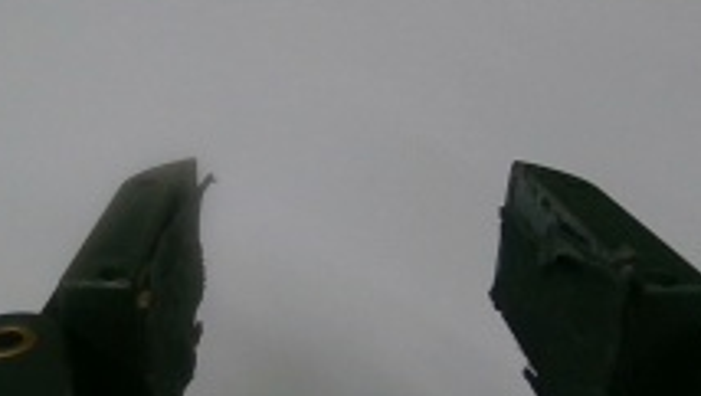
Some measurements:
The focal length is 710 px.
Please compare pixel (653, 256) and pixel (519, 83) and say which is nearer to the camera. That's pixel (653, 256).
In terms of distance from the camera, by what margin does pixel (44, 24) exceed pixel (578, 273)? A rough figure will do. 7 inches.
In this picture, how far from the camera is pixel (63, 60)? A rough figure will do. Estimated at 10 inches.
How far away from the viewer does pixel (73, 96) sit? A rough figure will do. 10 inches, roughly.
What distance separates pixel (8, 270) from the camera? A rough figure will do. Close to 8 inches.
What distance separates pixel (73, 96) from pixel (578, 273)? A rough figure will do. Roughly 8 inches in a straight line.
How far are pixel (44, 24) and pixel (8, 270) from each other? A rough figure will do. About 4 inches, straight-line.
